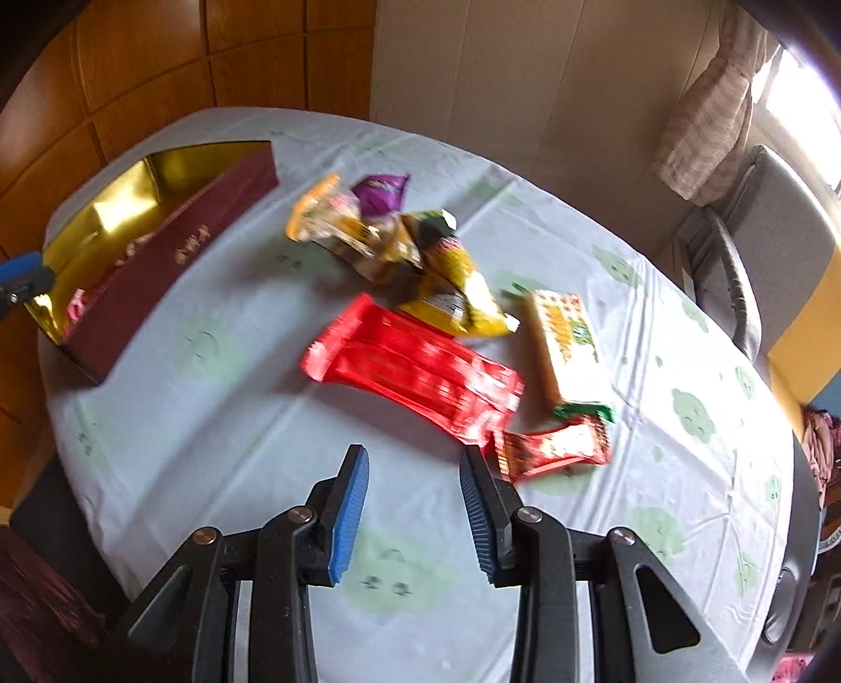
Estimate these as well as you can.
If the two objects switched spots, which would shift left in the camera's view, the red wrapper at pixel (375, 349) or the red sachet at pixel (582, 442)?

the red sachet

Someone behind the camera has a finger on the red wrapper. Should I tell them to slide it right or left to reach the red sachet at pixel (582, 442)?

right

